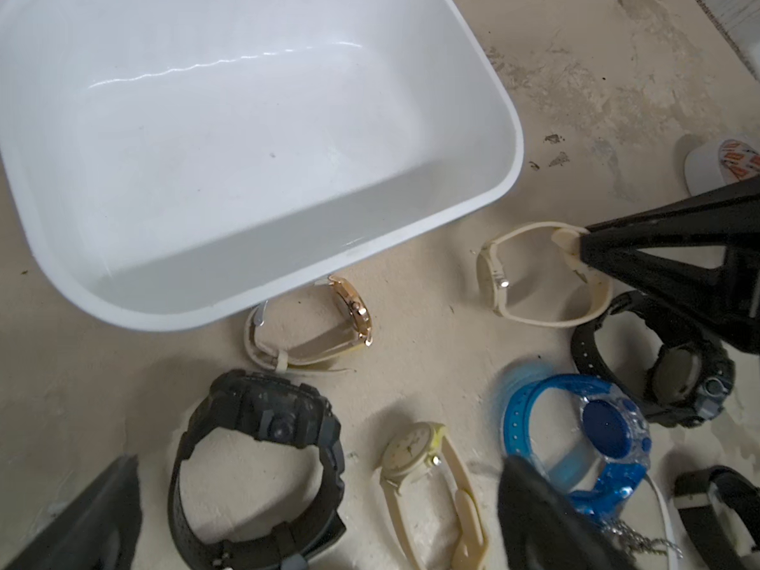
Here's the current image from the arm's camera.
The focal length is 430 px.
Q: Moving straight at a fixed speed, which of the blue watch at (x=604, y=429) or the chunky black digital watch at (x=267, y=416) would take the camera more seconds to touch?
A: The blue watch.
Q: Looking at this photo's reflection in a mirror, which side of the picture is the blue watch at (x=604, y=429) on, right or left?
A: Left.
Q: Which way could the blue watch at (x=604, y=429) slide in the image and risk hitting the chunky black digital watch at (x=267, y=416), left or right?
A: Left.
